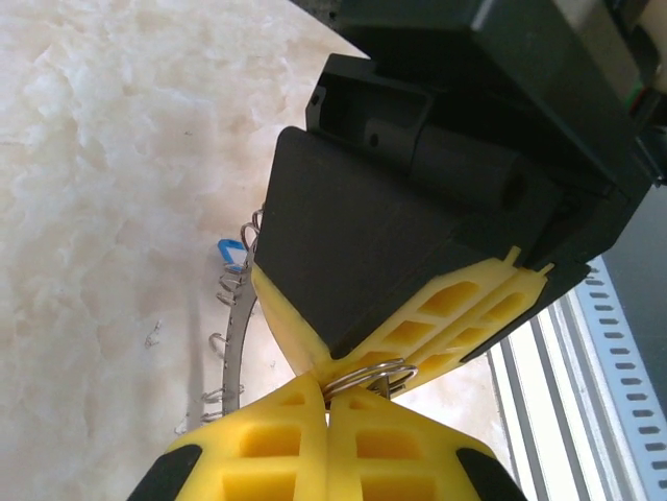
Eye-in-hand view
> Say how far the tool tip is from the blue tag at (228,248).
7.4 inches
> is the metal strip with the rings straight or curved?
the metal strip is curved.
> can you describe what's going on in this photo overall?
a gripper with yellow, ribbed fingers is holding some thin metal rings above a pale, marbled surface. behind it there's a curved metal strip with more rings along it and a small blue item beside it. a slotted metal rail or frame runs along the right side.
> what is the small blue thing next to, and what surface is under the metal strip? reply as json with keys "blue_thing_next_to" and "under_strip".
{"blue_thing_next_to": "the curved metal strip with rings", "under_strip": "pale marbled surface"}
